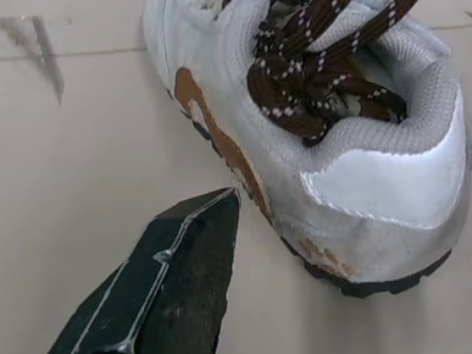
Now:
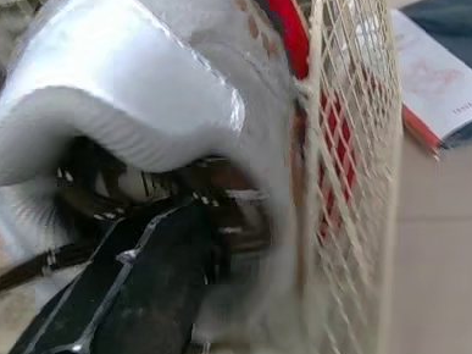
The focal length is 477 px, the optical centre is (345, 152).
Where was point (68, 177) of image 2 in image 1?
moved
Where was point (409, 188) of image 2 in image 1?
out of view
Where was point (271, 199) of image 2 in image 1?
moved
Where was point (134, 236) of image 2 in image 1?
on the gripper
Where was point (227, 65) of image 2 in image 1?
moved
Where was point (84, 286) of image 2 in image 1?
on the gripper
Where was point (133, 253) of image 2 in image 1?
on the gripper
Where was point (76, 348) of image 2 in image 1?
on the gripper
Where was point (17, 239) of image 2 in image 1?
out of view
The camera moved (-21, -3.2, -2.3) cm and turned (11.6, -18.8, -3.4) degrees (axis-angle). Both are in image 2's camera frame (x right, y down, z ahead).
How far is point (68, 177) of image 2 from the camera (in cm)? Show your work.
Match in image 1: it moved, so can't triangulate
Depth by eye ≈ 8.0 cm
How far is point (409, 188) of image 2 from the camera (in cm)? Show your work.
Match in image 1: out of view, so can't triangulate
Depth by eye ≈ 29.9 cm
